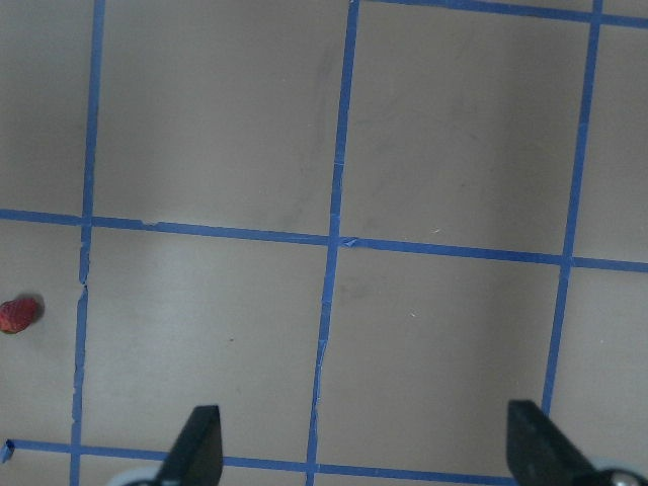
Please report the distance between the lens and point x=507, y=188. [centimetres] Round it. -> 47
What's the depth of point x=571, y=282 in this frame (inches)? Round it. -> 19
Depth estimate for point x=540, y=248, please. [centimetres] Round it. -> 47
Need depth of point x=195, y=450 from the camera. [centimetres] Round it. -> 12
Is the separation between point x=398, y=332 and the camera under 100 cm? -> Yes
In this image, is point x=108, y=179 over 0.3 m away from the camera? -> Yes
